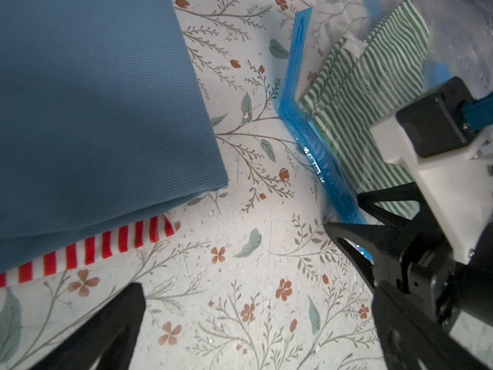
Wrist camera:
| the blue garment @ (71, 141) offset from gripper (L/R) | 89 millimeters to the left |
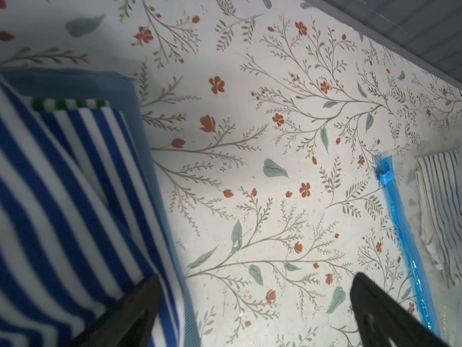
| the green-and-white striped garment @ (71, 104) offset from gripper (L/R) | 101 millimeters to the left |
